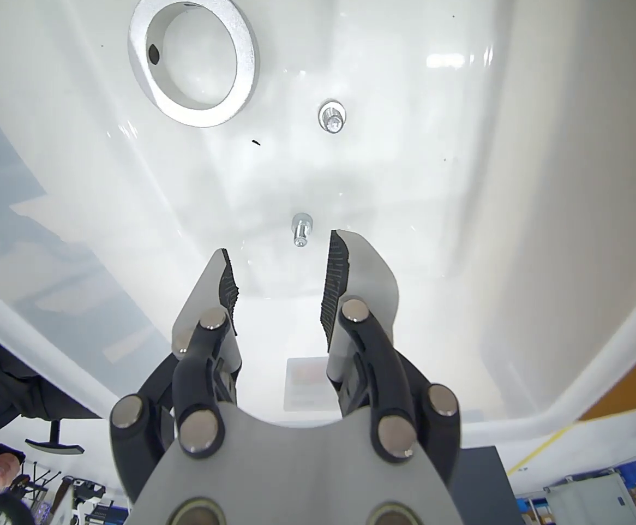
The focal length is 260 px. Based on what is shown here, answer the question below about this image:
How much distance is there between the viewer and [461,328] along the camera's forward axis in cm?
22.4

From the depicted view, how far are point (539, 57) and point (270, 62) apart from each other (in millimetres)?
118

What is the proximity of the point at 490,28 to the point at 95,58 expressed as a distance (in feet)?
0.556

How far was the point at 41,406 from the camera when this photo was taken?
740 mm

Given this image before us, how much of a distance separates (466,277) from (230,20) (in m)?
0.195

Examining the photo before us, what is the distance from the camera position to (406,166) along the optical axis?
137 mm

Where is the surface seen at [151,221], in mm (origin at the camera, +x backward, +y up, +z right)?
(-154, 25, -105)

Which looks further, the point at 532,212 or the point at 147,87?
the point at 532,212

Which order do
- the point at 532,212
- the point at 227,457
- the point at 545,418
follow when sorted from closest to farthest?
the point at 227,457 < the point at 545,418 < the point at 532,212

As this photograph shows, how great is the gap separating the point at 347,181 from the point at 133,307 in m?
0.193

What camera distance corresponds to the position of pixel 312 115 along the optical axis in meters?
0.120

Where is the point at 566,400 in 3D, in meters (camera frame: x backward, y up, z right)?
(-0.109, -0.058, 0.104)

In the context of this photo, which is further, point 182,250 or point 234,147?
point 182,250

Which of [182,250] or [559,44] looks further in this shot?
[182,250]

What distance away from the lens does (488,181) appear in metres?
0.143

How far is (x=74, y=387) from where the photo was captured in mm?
89

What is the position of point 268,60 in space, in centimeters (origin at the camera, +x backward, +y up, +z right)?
(-10.5, 8.6, -2.2)

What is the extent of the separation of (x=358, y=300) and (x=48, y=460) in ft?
16.657

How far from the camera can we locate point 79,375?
0.300ft

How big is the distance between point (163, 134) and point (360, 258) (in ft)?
0.374

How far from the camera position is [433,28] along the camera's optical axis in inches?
3.95

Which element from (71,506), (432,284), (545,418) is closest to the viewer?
(545,418)

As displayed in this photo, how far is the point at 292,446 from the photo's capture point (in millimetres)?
57
